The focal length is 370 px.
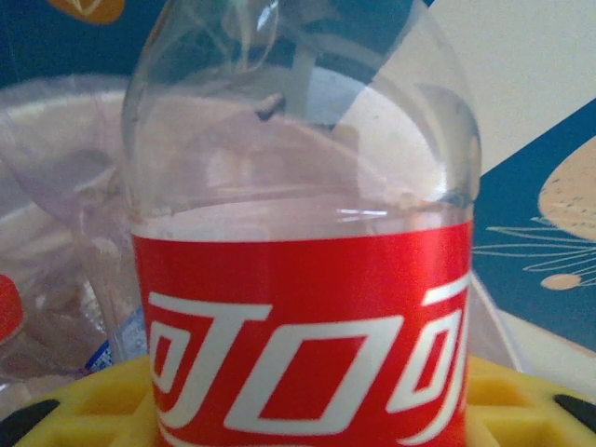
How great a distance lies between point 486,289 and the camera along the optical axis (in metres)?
0.43

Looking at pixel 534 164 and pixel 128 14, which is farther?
pixel 534 164

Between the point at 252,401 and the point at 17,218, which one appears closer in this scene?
the point at 252,401

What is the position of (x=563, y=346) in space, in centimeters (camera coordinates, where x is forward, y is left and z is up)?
(51.3, -37.6, -17.6)

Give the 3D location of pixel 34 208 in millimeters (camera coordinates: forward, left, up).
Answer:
(158, 115, 6)

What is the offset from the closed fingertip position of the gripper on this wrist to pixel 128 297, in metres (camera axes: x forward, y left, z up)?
(0.115, 0.099, -0.008)

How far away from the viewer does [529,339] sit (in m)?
0.51

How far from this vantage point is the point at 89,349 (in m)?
0.20

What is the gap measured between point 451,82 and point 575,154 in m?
0.11

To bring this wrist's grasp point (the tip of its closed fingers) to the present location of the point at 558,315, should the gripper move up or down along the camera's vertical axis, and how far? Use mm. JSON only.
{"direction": "down", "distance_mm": 79}

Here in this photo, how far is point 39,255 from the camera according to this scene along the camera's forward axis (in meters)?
0.18

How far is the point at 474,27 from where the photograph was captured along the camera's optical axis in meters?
0.20

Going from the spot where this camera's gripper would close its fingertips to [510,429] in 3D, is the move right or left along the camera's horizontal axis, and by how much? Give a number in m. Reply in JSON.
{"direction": "right", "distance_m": 0.030}

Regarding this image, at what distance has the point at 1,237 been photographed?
15.4cm

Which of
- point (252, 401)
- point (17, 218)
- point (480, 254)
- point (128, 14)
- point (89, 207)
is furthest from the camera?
point (480, 254)

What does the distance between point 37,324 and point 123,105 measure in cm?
13.4

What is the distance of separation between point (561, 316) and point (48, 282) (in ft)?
1.75

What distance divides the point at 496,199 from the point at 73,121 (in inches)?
12.11

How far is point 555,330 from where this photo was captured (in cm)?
47.9

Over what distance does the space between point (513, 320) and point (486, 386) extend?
48.8 cm

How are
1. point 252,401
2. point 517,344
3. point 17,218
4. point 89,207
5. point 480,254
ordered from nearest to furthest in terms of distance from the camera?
point 252,401 < point 17,218 < point 89,207 < point 480,254 < point 517,344

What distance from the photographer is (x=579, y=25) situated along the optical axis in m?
0.20

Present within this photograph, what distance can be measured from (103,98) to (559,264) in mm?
419

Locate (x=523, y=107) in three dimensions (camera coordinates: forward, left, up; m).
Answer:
(0.239, -0.148, 0.076)

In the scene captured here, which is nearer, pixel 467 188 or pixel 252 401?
pixel 252 401

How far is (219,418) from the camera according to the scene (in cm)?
5.0

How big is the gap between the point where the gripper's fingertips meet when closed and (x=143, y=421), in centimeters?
4.5
